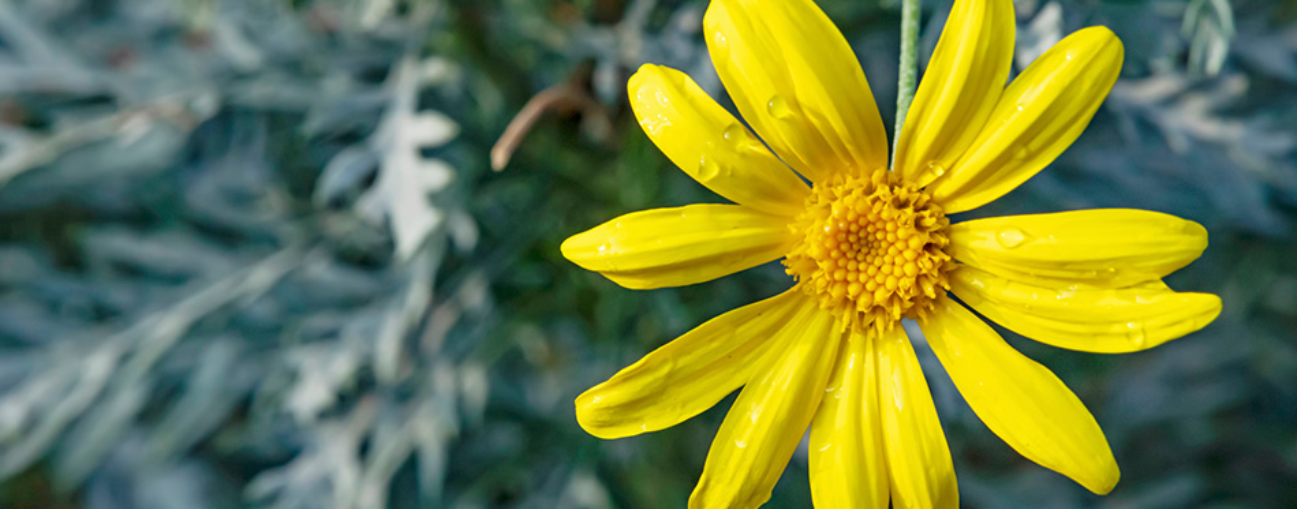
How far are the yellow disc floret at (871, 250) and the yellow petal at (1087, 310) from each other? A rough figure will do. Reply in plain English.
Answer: Roughly 2 cm in a straight line.
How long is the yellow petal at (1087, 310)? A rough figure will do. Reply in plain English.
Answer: 2 cm.
